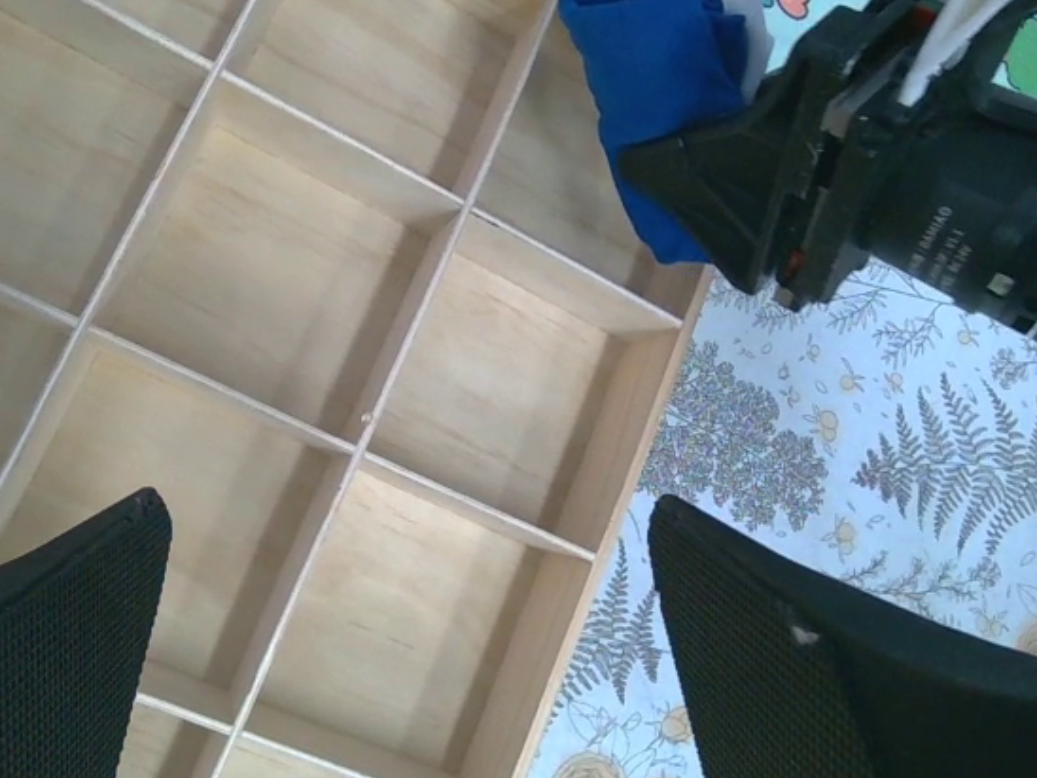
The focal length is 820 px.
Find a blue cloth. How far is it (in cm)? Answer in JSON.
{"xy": [663, 44], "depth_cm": 27.5}
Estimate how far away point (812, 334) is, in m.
0.429
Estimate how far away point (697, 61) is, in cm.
27.7
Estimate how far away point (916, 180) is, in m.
0.225
